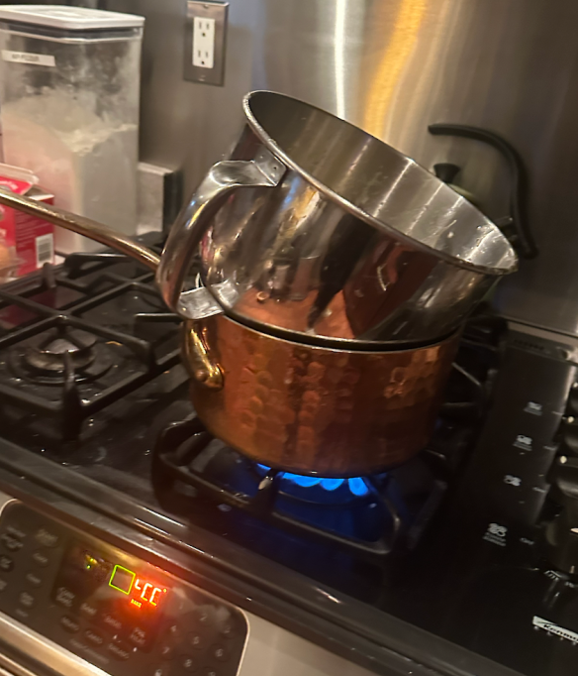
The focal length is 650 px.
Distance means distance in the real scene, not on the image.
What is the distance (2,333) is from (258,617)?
452 mm

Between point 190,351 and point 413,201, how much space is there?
1.05 ft

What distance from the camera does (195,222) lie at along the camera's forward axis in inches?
16.2

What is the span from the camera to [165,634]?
451 millimetres

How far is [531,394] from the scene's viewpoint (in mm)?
749

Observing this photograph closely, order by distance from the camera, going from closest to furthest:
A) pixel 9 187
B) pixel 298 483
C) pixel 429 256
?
pixel 429 256 < pixel 298 483 < pixel 9 187

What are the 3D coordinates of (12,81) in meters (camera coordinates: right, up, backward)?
(-0.41, 0.37, -0.95)

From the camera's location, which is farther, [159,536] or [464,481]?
[464,481]

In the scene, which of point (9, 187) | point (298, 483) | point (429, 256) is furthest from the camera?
point (9, 187)

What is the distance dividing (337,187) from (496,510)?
0.36 m

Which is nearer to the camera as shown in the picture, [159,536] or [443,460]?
[159,536]

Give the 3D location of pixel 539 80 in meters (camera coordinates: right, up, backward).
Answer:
(0.31, 0.31, -0.82)

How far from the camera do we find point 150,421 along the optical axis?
60cm

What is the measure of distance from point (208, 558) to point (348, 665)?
116 millimetres

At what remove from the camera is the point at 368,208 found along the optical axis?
69 cm

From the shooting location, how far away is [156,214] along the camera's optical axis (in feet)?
3.59

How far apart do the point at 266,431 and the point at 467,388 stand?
1.01 ft

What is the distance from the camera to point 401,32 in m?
0.86

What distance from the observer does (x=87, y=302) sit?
75cm

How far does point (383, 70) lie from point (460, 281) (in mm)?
552

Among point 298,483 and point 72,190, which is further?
point 72,190

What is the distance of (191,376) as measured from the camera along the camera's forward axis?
0.50 metres

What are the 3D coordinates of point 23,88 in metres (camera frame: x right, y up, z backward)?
(-0.39, 0.36, -0.95)
